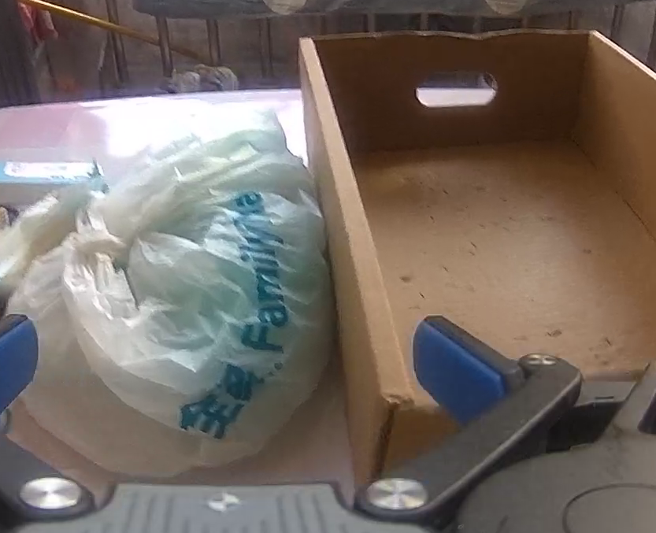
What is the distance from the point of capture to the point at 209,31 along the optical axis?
5.011 ft

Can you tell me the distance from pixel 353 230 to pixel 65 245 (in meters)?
0.19

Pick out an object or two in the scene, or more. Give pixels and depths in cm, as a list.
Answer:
- empty cardboard box (554,247): 40.6 cm
- plastic bag (192,286): 28.2 cm

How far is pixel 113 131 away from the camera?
0.58 metres

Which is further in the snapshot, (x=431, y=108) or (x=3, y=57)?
(x=3, y=57)

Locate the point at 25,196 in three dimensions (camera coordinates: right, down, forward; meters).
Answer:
(-0.233, -0.051, 0.411)

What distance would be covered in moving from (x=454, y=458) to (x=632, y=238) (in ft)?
1.31

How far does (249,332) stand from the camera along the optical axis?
27.3 cm

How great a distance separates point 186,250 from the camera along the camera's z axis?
0.29 meters

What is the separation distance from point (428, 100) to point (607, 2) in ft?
4.00

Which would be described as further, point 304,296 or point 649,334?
point 649,334

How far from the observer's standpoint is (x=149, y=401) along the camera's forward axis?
0.26 metres

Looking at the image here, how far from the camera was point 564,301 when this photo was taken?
1.198 feet

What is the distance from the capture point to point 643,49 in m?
1.49

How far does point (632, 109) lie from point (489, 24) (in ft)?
3.99

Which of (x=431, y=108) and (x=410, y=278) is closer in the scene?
(x=410, y=278)

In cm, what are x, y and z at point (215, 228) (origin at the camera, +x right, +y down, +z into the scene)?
(-5.8, -1.9, 29.9)

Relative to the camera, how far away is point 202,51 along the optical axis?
1583mm
